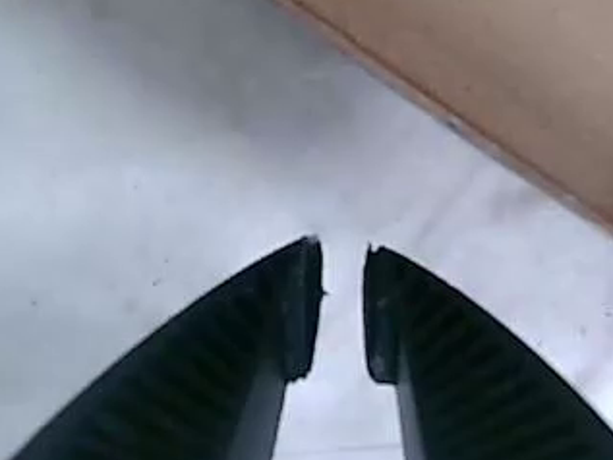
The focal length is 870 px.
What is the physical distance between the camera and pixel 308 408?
16.3 centimetres

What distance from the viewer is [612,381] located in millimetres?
159

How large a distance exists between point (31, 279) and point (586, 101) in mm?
105

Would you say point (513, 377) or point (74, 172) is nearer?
point (513, 377)

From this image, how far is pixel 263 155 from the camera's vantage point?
15.8cm

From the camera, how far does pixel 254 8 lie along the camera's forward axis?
15.5 centimetres

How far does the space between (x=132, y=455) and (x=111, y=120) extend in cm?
7.8

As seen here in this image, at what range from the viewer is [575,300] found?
0.158 meters

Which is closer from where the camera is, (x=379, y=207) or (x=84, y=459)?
(x=84, y=459)

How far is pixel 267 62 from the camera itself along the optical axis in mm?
156

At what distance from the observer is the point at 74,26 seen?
15.8 cm

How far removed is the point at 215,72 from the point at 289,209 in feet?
0.092

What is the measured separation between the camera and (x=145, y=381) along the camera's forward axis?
0.107 meters

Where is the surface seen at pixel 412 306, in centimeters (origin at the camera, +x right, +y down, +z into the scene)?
(1.5, 1.1, 12.1)

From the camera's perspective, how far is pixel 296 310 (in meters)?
0.124

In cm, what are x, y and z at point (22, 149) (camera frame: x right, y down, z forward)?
(-5.0, -1.4, 16.0)

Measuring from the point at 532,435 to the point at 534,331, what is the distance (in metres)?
0.067

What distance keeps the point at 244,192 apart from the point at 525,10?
0.060 metres

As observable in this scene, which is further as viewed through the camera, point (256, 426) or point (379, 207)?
point (379, 207)

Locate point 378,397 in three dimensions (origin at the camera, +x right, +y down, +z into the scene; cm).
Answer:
(1.3, 3.1, 16.2)
